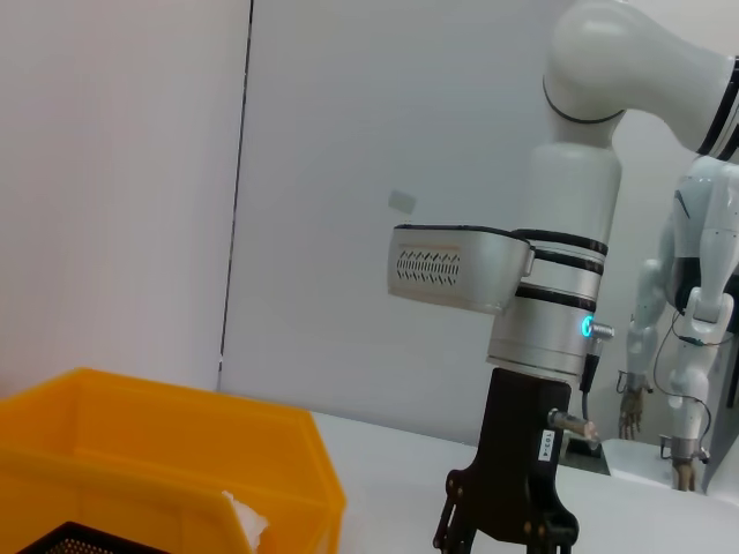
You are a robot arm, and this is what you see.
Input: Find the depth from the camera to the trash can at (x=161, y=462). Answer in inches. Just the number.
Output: 19.6
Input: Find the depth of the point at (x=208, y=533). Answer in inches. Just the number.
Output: 14.1
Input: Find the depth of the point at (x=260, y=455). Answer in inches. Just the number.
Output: 19.0
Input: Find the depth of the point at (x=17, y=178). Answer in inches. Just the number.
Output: 19.2
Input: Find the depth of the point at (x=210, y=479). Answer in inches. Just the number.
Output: 19.3
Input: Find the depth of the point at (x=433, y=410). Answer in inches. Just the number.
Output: 30.8
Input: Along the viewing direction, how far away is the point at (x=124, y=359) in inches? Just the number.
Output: 25.2
